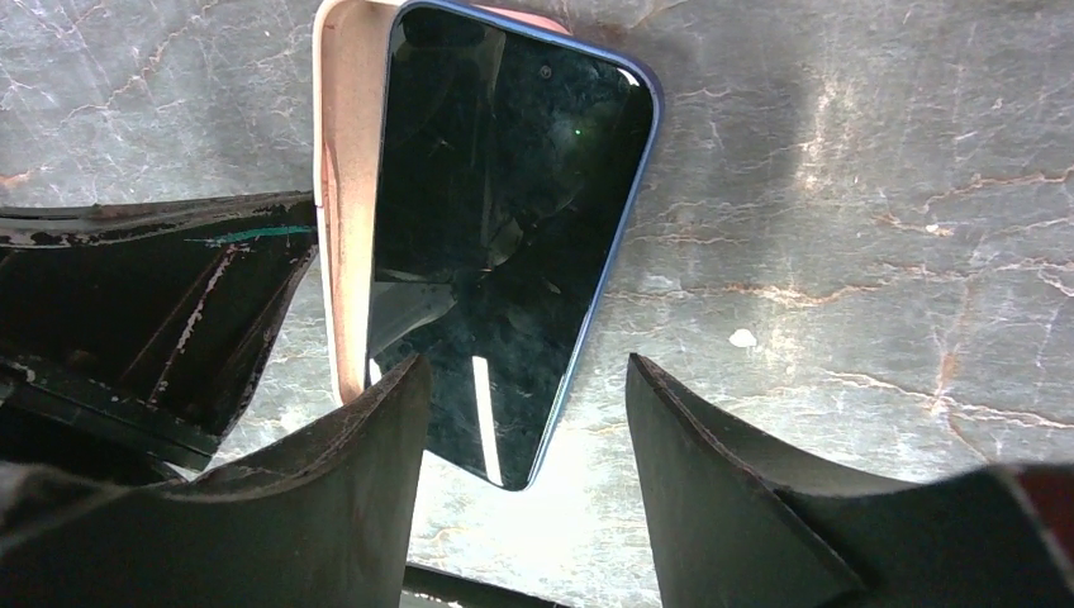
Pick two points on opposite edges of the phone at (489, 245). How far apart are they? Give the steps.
Physical span ≈ 7.0 cm
Edge pixels: (375, 207), (602, 284)
Apparent span = √((602 − 375)² + (284 − 207)²) = 240 px
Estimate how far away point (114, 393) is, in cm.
11.9
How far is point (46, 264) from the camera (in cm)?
11.3
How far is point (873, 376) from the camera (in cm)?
15.6
